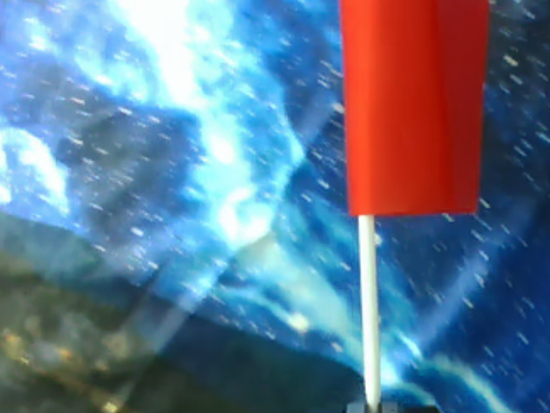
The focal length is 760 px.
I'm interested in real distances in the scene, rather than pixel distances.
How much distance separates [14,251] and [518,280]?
1.094 feet

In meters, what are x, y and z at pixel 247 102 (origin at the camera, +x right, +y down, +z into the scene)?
(-0.016, -0.064, 0.478)

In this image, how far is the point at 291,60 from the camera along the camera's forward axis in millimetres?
465

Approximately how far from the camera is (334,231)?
0.482 m

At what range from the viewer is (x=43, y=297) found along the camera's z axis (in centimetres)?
54.6

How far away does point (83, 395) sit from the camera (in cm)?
55.5

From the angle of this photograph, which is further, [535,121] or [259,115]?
[259,115]

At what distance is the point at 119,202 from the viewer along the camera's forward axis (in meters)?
0.516

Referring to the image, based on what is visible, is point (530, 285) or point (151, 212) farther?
point (151, 212)

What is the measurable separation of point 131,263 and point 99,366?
8.0 cm

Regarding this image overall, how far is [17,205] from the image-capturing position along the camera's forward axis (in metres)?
0.536

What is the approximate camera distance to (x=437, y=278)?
470 millimetres

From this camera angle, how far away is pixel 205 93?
1.590 feet

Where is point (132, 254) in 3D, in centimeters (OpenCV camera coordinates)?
(-9.2, 3.2, 52.1)

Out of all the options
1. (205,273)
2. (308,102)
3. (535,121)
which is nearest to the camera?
(535,121)

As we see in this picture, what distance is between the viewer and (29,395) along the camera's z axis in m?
0.565

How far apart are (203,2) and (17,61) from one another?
0.129 metres

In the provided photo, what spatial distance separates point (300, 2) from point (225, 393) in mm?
261

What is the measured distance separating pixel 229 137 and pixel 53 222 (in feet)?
0.444

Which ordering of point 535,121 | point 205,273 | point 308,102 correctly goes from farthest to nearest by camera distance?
point 205,273
point 308,102
point 535,121

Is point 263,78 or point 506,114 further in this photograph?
point 263,78

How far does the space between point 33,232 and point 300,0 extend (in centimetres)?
23.7

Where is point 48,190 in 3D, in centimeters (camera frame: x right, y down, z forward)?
(-14.6, -1.0, 52.8)
